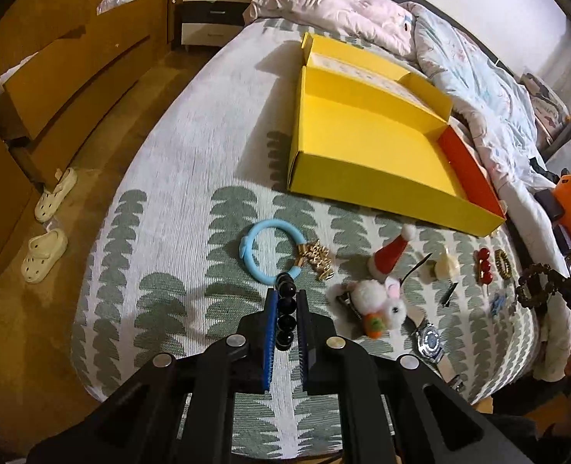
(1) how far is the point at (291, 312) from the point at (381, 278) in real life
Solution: 13.9 centimeters
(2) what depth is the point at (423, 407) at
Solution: 4.5 centimeters
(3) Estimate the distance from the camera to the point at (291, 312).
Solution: 12.1 centimeters
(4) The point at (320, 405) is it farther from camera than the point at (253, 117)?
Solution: nope
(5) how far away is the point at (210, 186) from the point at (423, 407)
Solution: 24.6 centimeters
